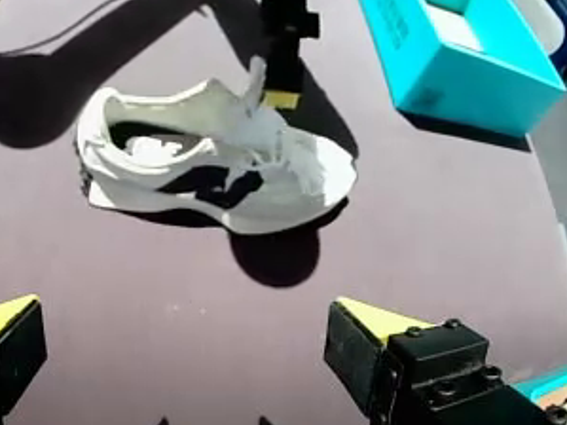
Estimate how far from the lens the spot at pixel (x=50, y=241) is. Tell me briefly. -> It's 13.7 in away.
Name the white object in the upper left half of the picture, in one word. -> Shoe
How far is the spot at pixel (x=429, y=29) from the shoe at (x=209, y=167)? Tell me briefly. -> Straight line: 14.3 in.
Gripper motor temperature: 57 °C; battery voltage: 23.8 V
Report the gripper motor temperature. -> The gripper motor temperature is 57 °C.
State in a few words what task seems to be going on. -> Handling a shoe with robot grippers
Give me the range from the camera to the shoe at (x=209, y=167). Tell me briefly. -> I'd estimate 13.9 in.
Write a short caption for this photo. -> Robot grippers around a tabletop item
